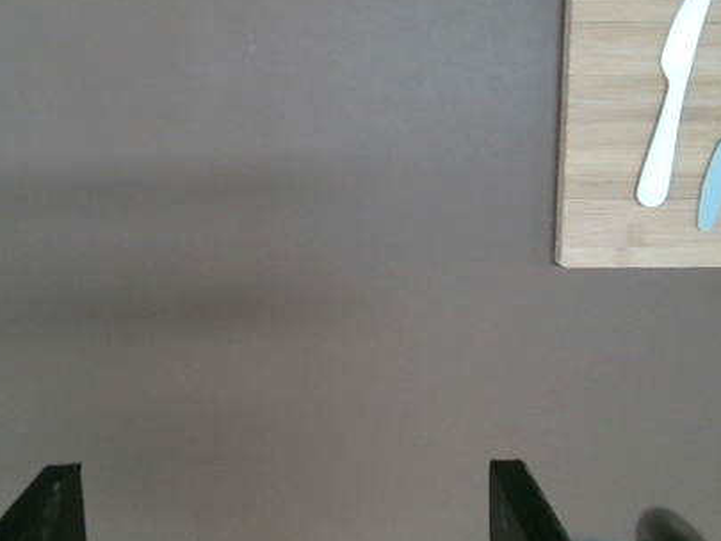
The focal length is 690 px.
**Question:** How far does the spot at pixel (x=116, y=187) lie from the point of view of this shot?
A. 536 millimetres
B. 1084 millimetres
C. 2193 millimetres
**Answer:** A

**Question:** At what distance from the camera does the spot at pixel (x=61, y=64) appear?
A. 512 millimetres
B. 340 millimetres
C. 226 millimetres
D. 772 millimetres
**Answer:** A

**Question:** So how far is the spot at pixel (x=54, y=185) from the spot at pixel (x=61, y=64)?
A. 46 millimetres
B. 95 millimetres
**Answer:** B

